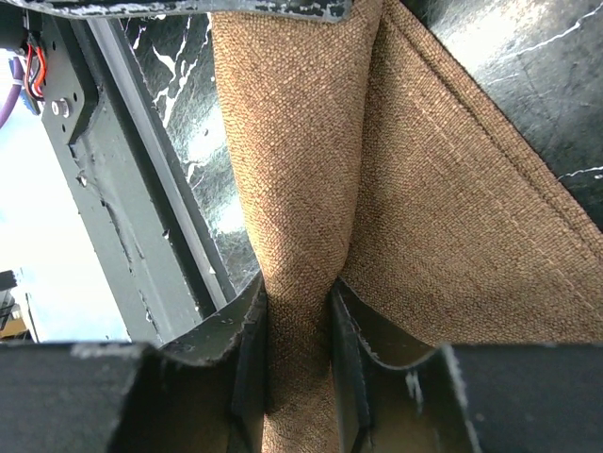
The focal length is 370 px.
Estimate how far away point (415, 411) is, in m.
0.045
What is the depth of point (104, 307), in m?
0.338
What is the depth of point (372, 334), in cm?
8.4
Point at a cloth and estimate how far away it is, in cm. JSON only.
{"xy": [383, 175], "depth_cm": 12.2}
